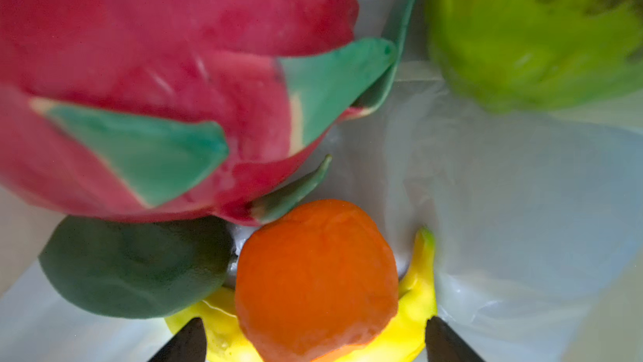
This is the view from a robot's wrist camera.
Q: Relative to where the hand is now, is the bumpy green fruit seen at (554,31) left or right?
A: right
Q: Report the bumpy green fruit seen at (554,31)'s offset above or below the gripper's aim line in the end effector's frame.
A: up: 0.089m
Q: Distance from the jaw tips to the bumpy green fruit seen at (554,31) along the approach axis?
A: 0.007m
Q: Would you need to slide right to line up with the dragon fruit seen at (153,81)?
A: no
